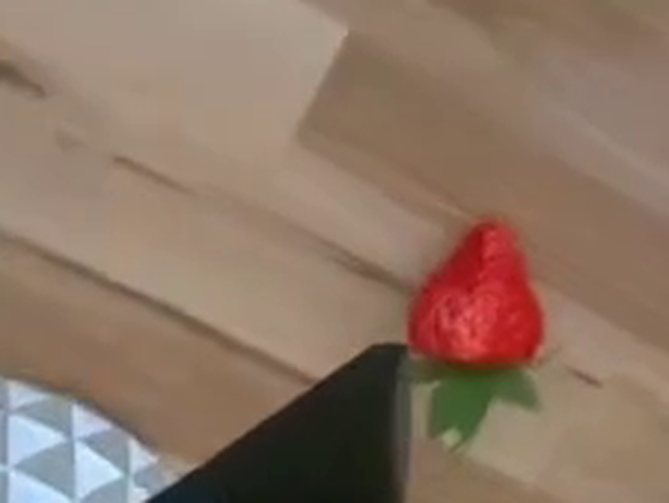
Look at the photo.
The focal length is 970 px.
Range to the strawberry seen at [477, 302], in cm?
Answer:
Roughly 22.7 cm
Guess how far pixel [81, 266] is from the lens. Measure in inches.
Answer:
Roughly 10.4 in
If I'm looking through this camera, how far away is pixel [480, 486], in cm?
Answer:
Roughly 27.4 cm
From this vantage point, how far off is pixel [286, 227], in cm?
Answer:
Roughly 25.2 cm
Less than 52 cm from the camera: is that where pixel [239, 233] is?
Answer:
Yes
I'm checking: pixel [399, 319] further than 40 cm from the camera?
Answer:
No
